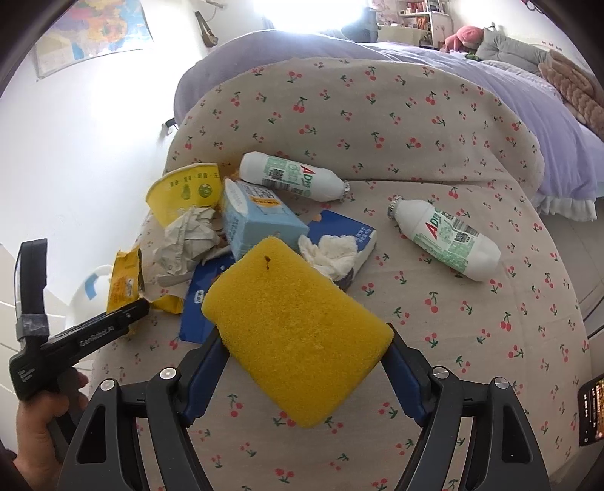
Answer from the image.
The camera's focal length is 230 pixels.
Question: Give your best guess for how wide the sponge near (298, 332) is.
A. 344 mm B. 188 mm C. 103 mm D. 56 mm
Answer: D

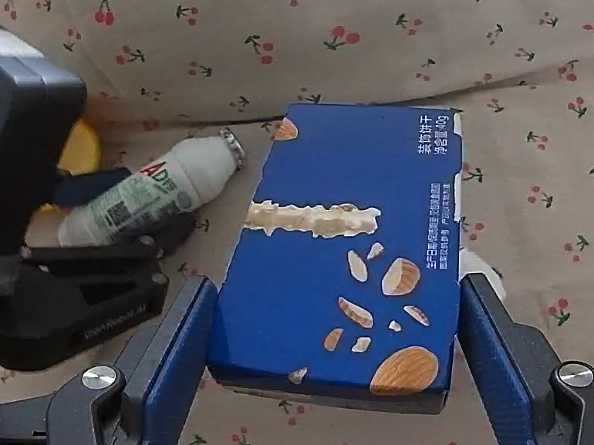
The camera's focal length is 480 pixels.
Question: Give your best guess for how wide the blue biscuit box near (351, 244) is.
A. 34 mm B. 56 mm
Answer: B

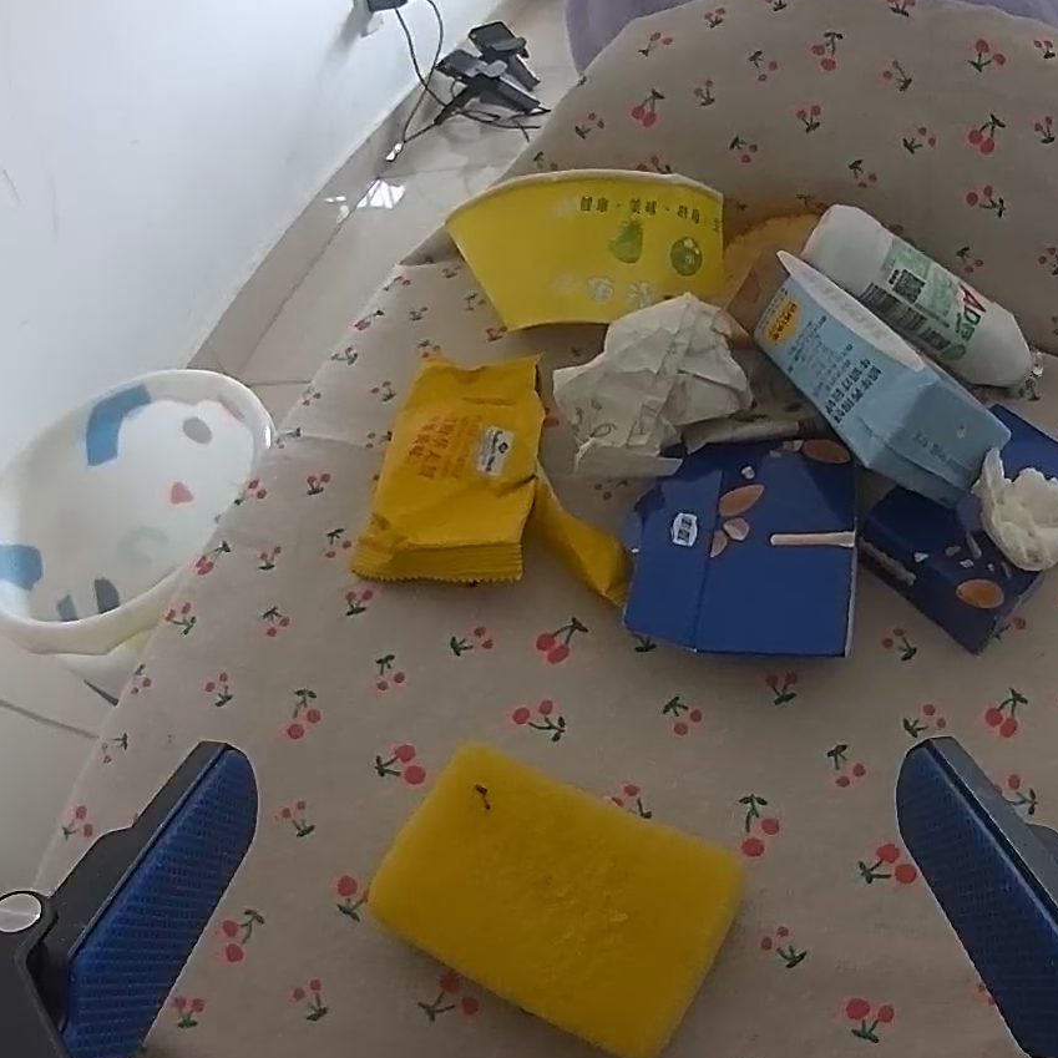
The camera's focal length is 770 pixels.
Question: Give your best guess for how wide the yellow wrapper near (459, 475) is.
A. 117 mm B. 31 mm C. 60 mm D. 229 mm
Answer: C

